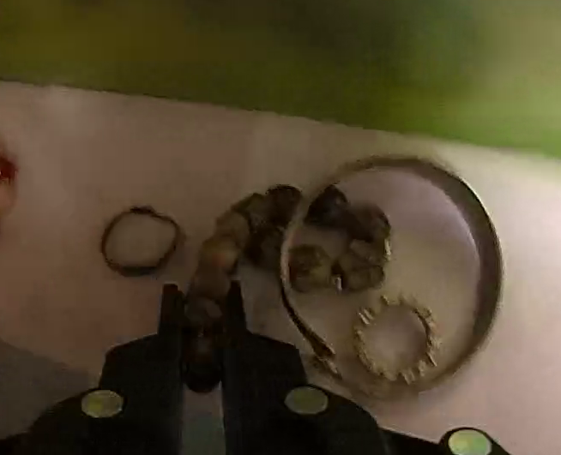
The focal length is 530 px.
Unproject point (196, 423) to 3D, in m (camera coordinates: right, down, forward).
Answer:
(-0.019, 0.047, 0.120)

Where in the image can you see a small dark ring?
(140, 242)

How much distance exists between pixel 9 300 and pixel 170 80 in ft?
0.25

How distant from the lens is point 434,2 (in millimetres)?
101

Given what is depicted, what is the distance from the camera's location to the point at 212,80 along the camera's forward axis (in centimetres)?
14.1

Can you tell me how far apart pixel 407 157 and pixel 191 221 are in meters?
0.06

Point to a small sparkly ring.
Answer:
[397,338]

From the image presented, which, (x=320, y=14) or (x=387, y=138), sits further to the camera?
(x=387, y=138)

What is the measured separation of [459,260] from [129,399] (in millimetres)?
92

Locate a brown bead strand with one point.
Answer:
(262,226)

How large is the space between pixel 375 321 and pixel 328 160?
4.6 centimetres

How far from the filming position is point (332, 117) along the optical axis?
0.15 meters

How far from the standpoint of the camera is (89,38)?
129mm

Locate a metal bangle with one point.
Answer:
[479, 233]

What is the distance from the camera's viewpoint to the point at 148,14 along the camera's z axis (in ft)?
0.39

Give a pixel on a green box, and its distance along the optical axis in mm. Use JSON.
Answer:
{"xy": [298, 20], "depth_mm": 113}

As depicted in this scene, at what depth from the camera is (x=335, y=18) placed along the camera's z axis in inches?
4.36

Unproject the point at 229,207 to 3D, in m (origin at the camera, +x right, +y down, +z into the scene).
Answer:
(-0.014, -0.005, 0.140)

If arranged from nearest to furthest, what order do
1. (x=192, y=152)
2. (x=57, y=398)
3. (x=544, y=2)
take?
1. (x=544, y=2)
2. (x=57, y=398)
3. (x=192, y=152)

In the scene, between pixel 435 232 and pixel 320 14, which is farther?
pixel 435 232

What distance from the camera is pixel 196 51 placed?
0.424 ft

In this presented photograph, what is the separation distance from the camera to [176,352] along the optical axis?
0.306 ft
